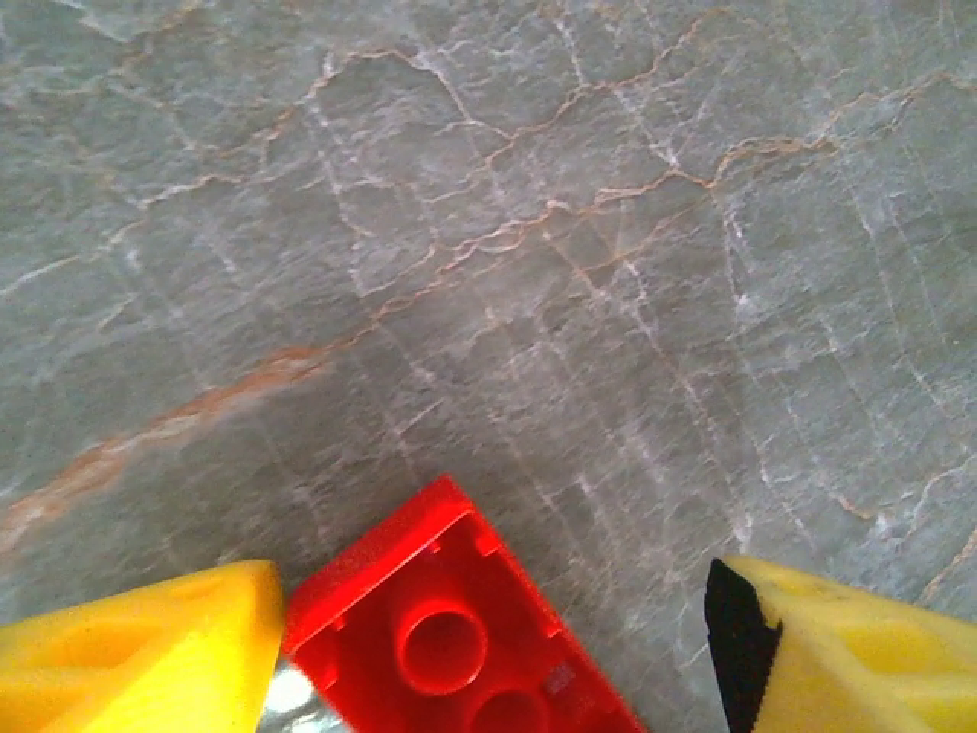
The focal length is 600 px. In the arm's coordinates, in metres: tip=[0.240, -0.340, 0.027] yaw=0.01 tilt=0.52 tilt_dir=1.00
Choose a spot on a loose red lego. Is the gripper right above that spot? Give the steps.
Loose red lego: at (443, 643)
Going straight down, the gripper lands at: (488, 590)
Offset right in the picture ≈ -0.008 m
Offset up in the picture ≈ -0.005 m
Picture right, in the arm's axes = (cos(yaw), sin(yaw)) = (cos(0.01), sin(0.01)) = (1.000, 0.010)
Picture up, in the arm's axes = (-sin(yaw), cos(yaw)) = (-0.010, 1.000)
Move = offset right × picture right + offset up × picture up = -0.008 × (1.000, 0.010) + (-0.005) × (-0.010, 1.000) = (-0.008, -0.005) m
New position = tip + move = (0.240, -0.340) + (-0.008, -0.005) = (0.232, -0.345) m
Distance to move = √((-0.008)² + (-0.005)²) = 0.009 m
Lined up (within 0.02 m)? 0.009 < 0.02, so yes
